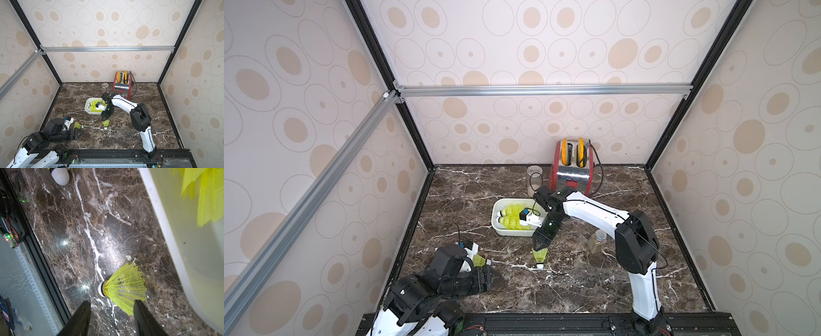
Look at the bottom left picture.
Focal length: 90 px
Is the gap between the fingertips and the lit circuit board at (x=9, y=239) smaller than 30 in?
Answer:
Yes.
